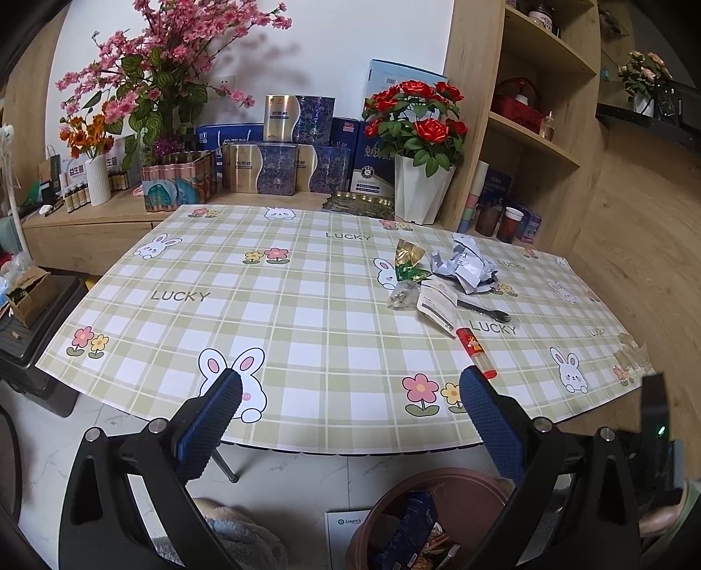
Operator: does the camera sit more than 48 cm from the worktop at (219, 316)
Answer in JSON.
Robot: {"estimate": false}
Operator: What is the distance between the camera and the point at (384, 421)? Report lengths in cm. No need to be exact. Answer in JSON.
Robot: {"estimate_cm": 24}
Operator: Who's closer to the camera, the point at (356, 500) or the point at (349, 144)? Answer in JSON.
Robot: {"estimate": "point at (356, 500)"}
